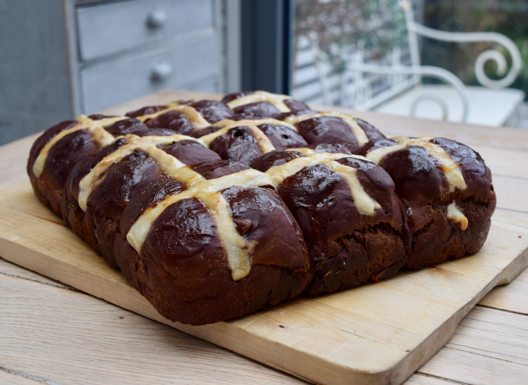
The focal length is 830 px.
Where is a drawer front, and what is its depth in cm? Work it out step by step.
Location: (153, 75)
Edge pixels: (82, 90), (220, 59)
Size in the image = √((220 − 82)² + (90 − 59)²) = 141 px
Physical size ≈ 35.0 cm
Depth = focal length × physical size / size in the image = 830 × 35.0 / 141 = 206.0 cm
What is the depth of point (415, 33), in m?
2.140
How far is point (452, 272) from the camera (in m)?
1.118
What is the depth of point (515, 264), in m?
1.148
